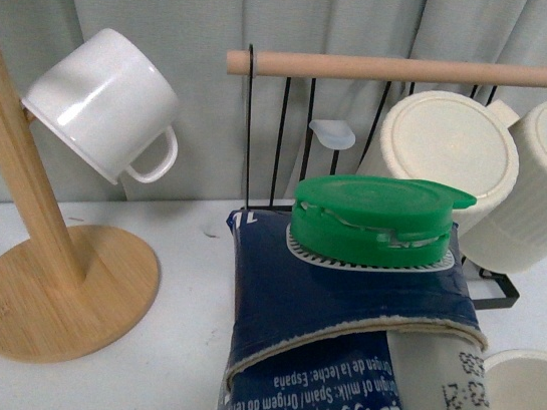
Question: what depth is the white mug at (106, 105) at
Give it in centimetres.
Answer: 21.6 cm

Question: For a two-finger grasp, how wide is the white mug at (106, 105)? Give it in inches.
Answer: 3.5 in

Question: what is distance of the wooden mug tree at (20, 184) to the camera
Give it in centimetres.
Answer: 22.6 cm

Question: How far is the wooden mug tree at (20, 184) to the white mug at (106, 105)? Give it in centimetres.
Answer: 6.9 cm

